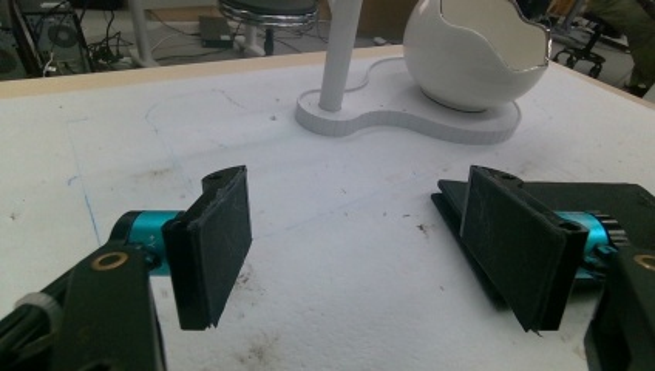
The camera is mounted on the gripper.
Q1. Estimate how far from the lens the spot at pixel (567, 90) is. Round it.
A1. 48 centimeters

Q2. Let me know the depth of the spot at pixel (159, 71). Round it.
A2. 32 centimeters

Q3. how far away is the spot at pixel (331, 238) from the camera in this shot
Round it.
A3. 20 centimeters

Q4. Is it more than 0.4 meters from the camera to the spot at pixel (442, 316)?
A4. no

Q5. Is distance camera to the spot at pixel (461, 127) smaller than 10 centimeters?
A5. no

